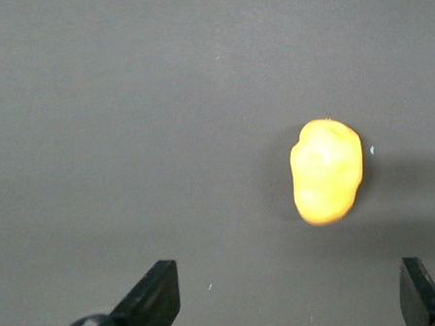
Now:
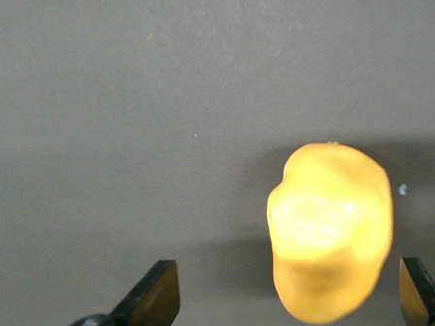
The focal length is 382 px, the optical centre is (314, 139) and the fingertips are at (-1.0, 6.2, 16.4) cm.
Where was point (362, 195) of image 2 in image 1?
[345, 148]
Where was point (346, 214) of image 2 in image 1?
[335, 157]
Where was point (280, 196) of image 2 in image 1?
[298, 148]
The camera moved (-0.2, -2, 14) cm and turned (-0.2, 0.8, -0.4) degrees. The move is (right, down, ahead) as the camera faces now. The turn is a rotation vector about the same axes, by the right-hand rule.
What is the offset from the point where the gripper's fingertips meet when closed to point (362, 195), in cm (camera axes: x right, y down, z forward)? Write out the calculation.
Match in image 1: (345, 148)
Lens distortion: small
With the camera's turn undone = (345, 148) rotated by (0.2, -0.8, 0.4) degrees = (340, 147)
Disparity in y = 147 - 195 = -48 px
Pixels from centre = 147 - 139 = 8 px
Depth = (focal length × move down - pixels from centre × move ahead) / disparity = (382 × (-2) - 8 × 14) / (-48) = (-764 - 112) / (-48) = -876 / (-48) = 18.2 cm
Right of the camera = (x - centre x) × depth / focal length = (362 - 314) × 18.2 / 382 = 2.3 cm
Down from the camera = (y - centre y) × depth / focal length = (195 - 139) × 18.2 / 382 = 2.7 cm
Offset = (right, down, depth) - fingertips = (2.3, 2.7, 18.2) - (-1.0, 6.2, 16.4) = (3.3, -3.5, 1.8) cm
Is that point where the fingertips would close? no
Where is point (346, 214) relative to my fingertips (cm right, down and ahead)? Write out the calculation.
Match in image 1: (335, 157)
Lens distortion: small
With the camera's turn undone = (335, 157) rotated by (0.2, -0.8, 0.4) degrees = (330, 156)
Disparity in y = 156 - 214 = -58 px
Pixels from centre = 156 - 139 = 17 px
Depth = (focal length × move down - pixels from centre × move ahead) / disparity = (382 × (-2) - 17 × 14) / (-58) = (-764 - 238) / (-58) = -1002 / (-58) = 17.3 cm
Right of the camera = (x - centre x) × depth / focal length = (346 - 314) × 17.3 / 382 = 1.4 cm
Down from the camera = (y - centre y) × depth / focal length = (214 - 139) × 17.3 / 382 = 3.4 cm
Offset = (right, down, depth) - fingertips = (1.4, 3.4, 17.3) - (-1.0, 6.2, 16.4) = (2.4, -2.8, 0.9) cm
Is that point where the fingertips would close? no
